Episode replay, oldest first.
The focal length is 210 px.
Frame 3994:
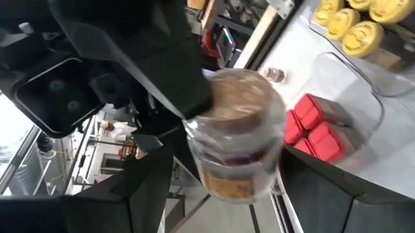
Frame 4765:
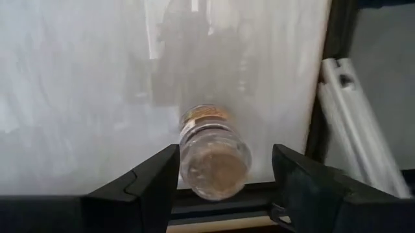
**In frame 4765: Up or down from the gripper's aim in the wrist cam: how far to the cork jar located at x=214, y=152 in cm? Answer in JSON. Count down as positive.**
{"down_cm": -0.3}

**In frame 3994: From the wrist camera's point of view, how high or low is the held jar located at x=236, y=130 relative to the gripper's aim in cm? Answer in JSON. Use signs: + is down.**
{"down_cm": -2.8}

